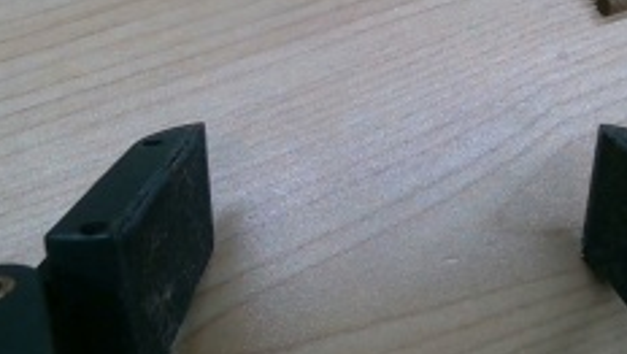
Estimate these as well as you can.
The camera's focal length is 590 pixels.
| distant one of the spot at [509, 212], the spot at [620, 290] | spot at [509, 212] |
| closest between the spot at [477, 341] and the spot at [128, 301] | spot at [128, 301] |
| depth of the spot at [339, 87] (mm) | 127 |
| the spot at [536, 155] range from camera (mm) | 118 |
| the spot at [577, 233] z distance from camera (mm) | 112 |
